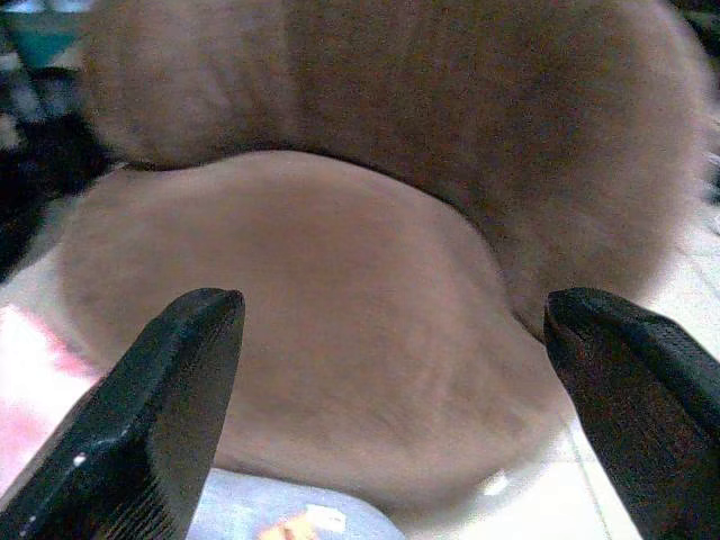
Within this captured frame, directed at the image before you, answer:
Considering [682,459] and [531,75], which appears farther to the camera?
[531,75]

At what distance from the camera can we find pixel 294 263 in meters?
0.594

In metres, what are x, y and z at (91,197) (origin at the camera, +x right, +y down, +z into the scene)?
(-0.417, -0.107, 0.713)

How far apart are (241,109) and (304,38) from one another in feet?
0.504

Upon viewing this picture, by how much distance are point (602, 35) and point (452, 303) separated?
1.201 feet

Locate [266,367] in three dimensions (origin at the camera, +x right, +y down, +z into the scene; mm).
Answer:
(-102, 113, 506)

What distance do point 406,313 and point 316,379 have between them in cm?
14.0

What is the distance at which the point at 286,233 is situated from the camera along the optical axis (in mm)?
634

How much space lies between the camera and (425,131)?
0.709 m

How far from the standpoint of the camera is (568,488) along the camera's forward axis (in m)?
0.810

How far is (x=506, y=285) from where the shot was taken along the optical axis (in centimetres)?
60.8

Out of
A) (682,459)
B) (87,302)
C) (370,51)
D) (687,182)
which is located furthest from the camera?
(370,51)

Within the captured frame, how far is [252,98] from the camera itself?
75.2 centimetres

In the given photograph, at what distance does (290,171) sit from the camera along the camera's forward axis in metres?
0.774

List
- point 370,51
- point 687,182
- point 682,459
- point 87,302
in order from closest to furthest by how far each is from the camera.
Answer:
1. point 682,459
2. point 687,182
3. point 87,302
4. point 370,51

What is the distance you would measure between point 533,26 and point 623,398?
635 mm

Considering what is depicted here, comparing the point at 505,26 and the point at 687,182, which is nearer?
the point at 687,182

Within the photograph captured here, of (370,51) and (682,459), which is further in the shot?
(370,51)

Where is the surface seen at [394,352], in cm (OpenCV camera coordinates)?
(4.3, 10.1, 53.1)

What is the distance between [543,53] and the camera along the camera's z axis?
1.889ft

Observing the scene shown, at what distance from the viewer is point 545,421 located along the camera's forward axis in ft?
1.753

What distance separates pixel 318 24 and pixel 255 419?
577mm

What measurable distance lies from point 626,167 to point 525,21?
257mm
